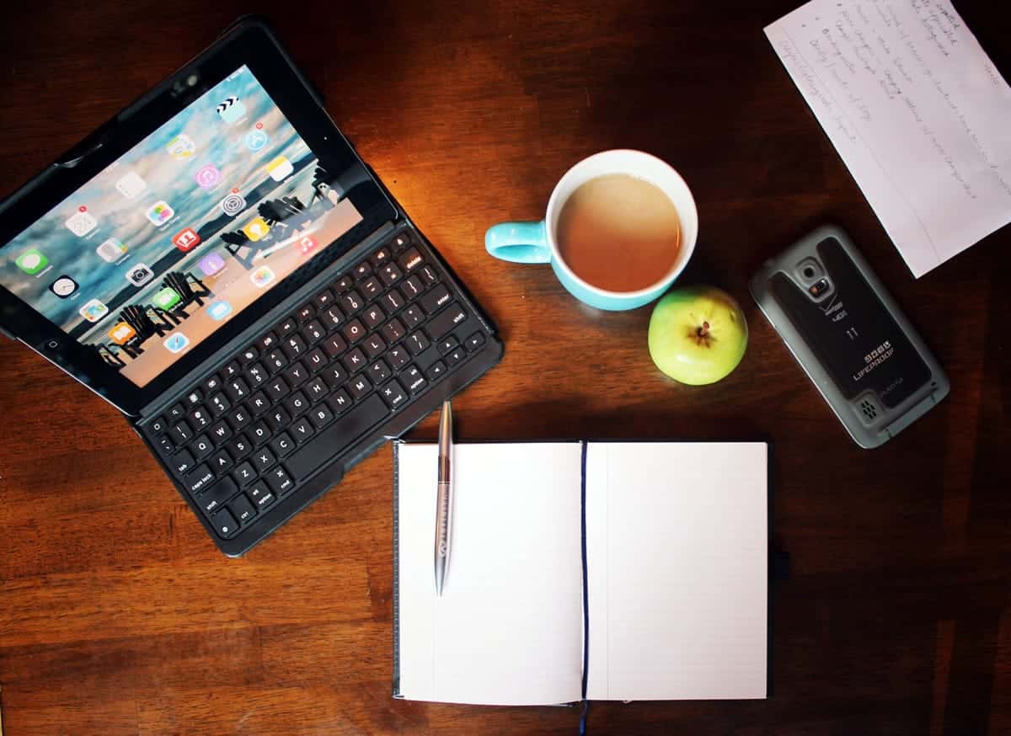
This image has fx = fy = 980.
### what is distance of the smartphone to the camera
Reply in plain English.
About 69.8 cm from the camera.

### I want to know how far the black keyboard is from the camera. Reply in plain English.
Depth: 70.0 cm.

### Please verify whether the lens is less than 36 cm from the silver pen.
nope

